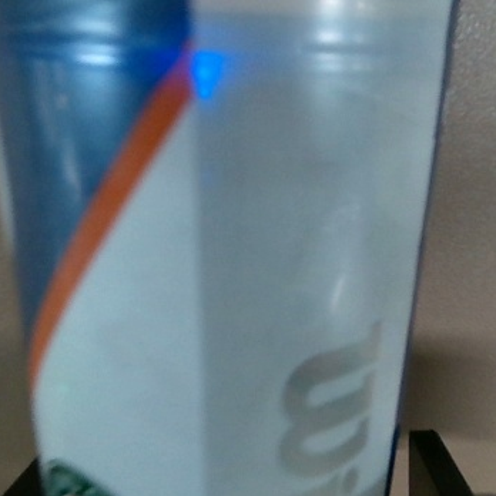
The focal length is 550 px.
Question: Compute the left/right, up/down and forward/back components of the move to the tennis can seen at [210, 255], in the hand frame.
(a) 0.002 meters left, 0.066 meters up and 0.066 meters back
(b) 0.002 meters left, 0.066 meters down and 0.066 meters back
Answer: a

